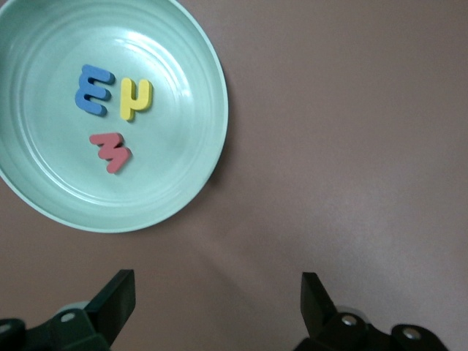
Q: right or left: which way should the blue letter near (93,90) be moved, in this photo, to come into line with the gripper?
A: right
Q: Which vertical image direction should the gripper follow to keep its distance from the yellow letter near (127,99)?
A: down
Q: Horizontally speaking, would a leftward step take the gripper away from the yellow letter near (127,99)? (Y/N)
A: N
